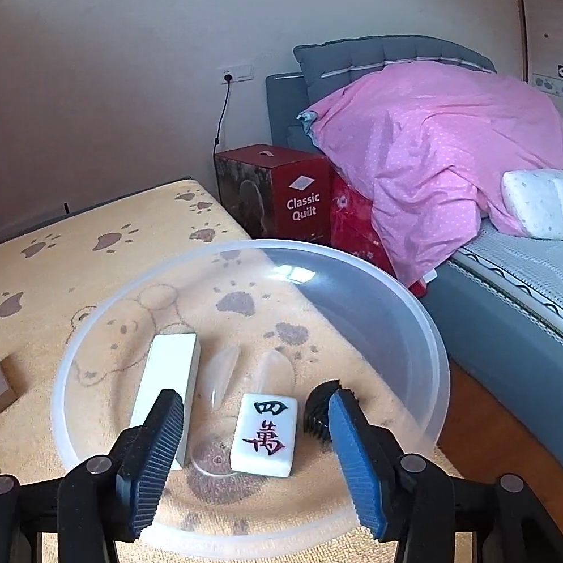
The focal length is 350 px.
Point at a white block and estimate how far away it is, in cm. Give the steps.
Pixel: (267, 422)
Edge pixels: (235, 431), (295, 438)
Size in the image = sqrt((295 - 235)^2 + (438 - 431)^2) = 60 px
Physical size: about 2.9 cm
Distance = focal length * physical size / size in the image = 350 * 2.9 / 60 = 16.9 cm
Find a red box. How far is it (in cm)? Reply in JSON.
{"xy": [273, 189], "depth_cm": 128.0}
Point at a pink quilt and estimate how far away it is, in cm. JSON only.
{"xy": [427, 138], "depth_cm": 89.2}
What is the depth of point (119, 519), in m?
0.062
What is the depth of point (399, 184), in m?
1.025
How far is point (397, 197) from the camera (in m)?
1.050
